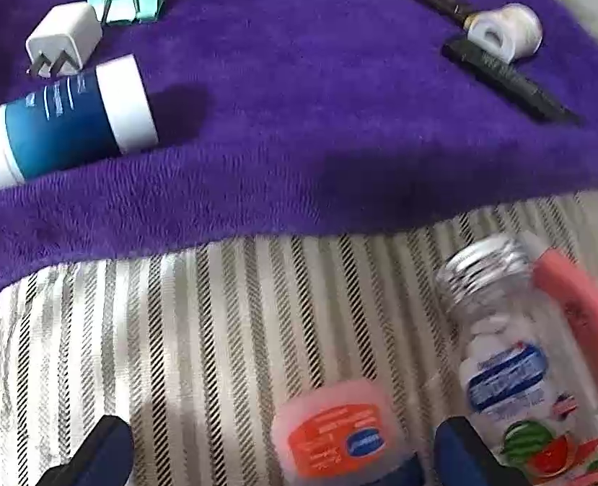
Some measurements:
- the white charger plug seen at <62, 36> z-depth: 165 mm
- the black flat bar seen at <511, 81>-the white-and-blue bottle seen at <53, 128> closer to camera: the white-and-blue bottle
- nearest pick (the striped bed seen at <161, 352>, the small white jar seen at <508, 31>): the striped bed
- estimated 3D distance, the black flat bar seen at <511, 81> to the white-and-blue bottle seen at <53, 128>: 195 mm
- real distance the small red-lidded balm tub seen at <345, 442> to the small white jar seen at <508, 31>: 202 mm
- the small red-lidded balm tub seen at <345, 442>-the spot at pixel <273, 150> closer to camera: the small red-lidded balm tub seen at <345, 442>
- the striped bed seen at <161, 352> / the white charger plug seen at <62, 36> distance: 150 mm
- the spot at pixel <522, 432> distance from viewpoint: 100 mm
